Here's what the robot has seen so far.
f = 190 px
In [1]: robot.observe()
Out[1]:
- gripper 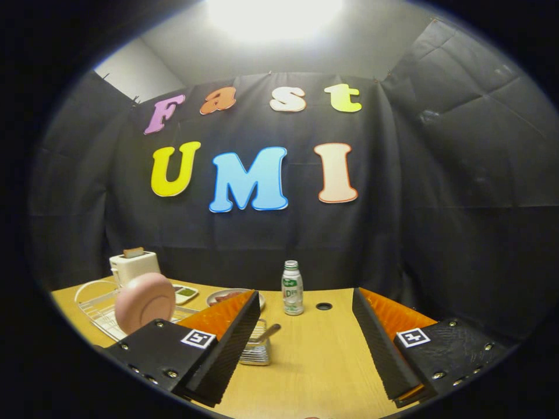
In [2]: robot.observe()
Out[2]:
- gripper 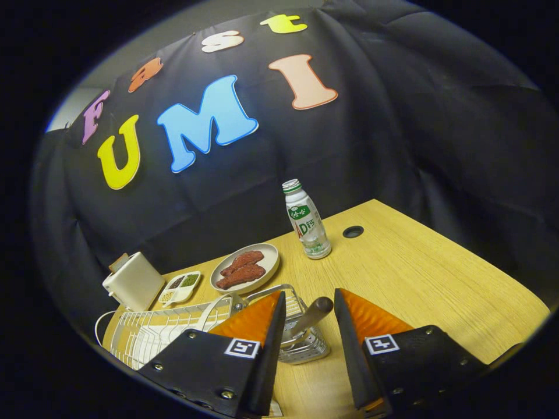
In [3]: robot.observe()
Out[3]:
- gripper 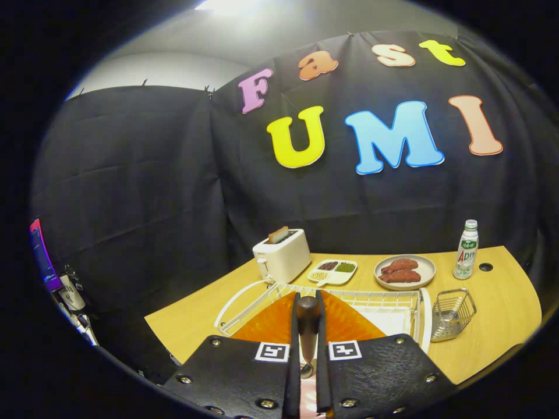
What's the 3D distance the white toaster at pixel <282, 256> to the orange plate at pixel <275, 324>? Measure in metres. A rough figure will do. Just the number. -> 0.51
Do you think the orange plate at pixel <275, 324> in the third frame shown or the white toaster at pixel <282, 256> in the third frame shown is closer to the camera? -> orange plate
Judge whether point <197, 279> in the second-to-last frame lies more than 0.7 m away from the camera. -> No
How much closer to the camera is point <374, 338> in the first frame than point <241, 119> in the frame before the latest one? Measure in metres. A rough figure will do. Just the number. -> 0.48
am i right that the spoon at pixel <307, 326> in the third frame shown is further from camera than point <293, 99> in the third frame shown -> No
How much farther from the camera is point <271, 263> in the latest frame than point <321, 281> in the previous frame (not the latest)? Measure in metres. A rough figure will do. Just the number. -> 0.27
